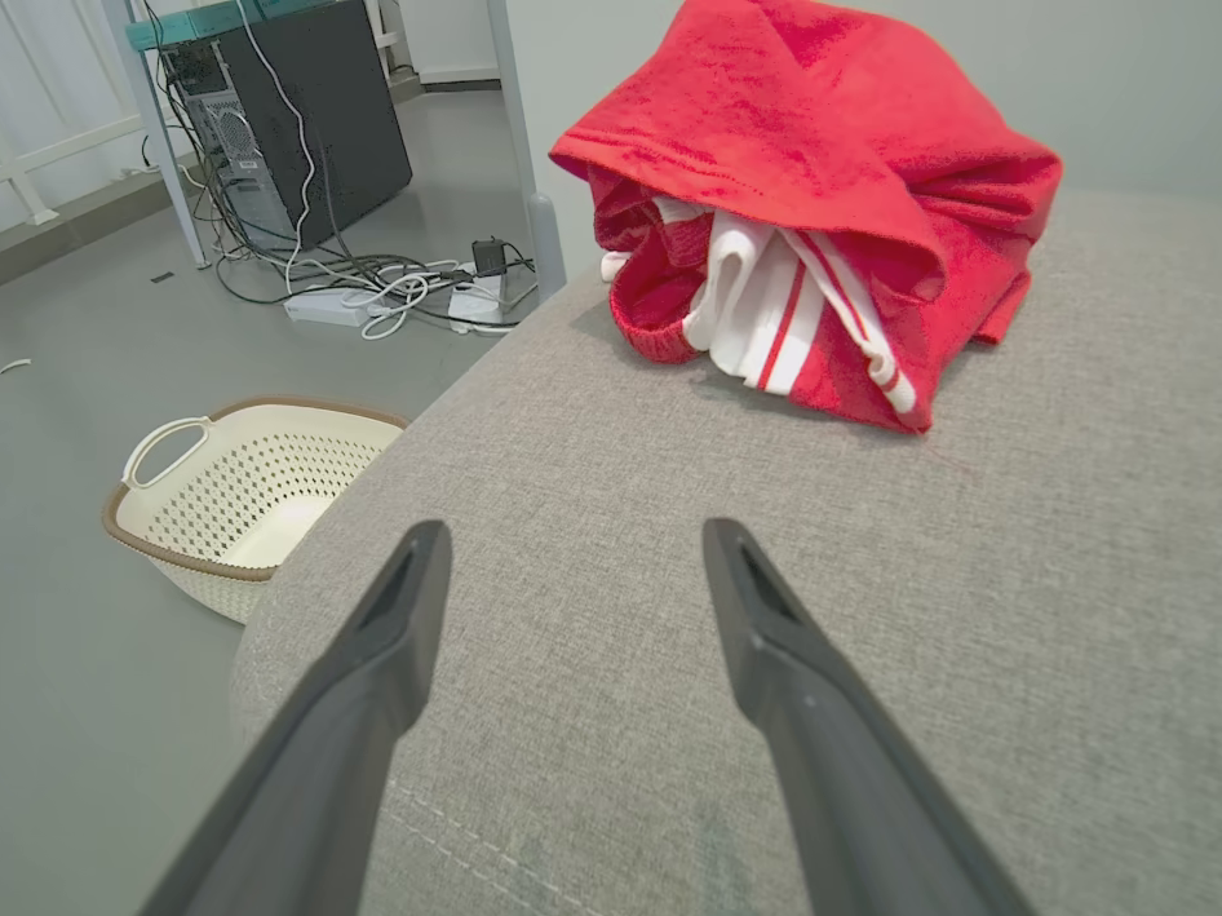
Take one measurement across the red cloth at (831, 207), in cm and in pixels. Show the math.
True size ~ 19.2 cm
Opposite edges: (573, 128), (1025, 267)
Size in pixels = sqrt((1025 - 573)**2 + (267 - 128)**2) = 473 px
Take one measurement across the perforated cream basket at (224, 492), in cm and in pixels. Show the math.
True size ~ 26.2 cm
Opposite edges: (161, 570), (302, 398)
Size in pixels = sqrt((302 - 161)**2 + (570 - 398)**2) = 222 px
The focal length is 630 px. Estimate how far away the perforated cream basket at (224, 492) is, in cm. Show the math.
Depth = focal length * true size / size in pixels = 630 * 26.2 / 222 = 74.4 cm
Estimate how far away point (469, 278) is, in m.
1.362
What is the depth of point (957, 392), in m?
0.228
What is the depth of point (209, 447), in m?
0.778
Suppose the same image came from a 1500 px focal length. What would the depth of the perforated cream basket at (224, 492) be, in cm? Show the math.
Depth = focal length * true size / size in pixels = 1500 * 26.2 / 222 = 177.0 cm
